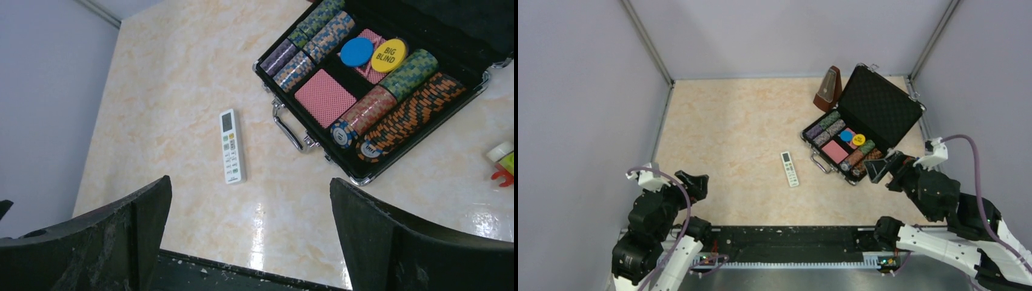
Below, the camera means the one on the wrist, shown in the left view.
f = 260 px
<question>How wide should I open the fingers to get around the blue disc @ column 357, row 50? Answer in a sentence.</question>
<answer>The width across the blue disc @ column 357, row 50 works out to 0.051 meters.</answer>
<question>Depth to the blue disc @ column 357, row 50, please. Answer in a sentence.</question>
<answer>The blue disc @ column 357, row 50 is at a depth of 0.415 meters.</answer>
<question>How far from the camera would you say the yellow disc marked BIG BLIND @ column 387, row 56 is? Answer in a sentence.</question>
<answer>The distance from the camera to the yellow disc marked BIG BLIND @ column 387, row 56 is 0.378 meters.</answer>
